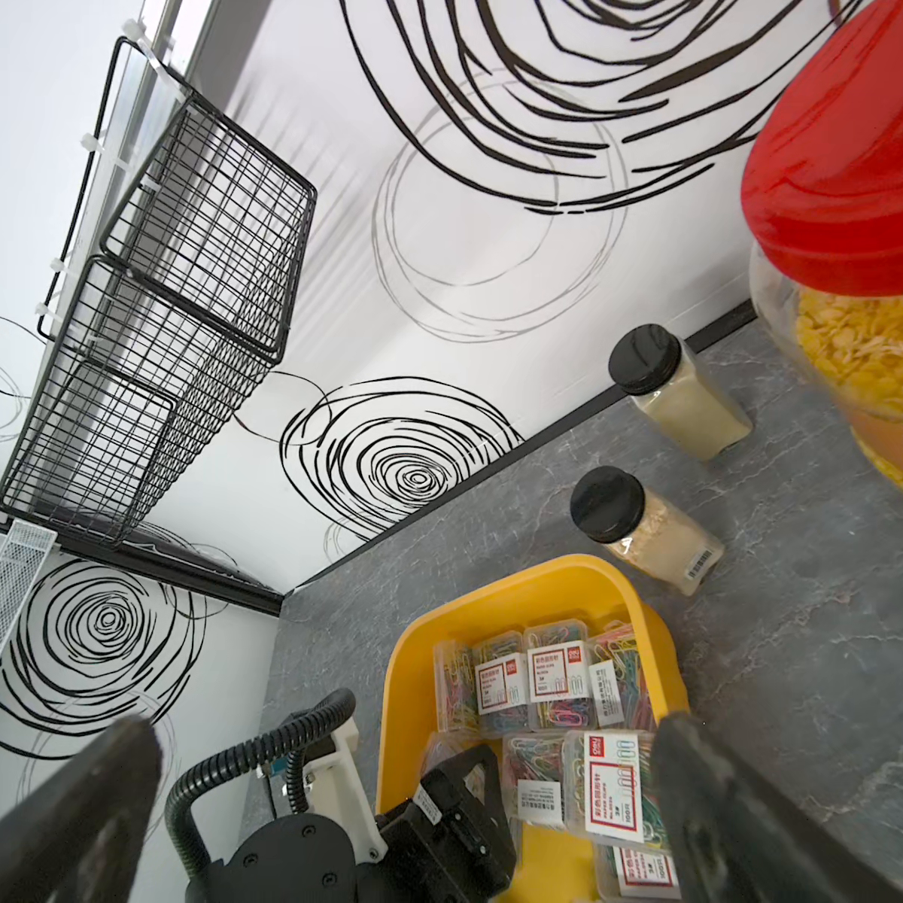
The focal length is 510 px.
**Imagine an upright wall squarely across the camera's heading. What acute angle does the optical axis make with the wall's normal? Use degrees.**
33

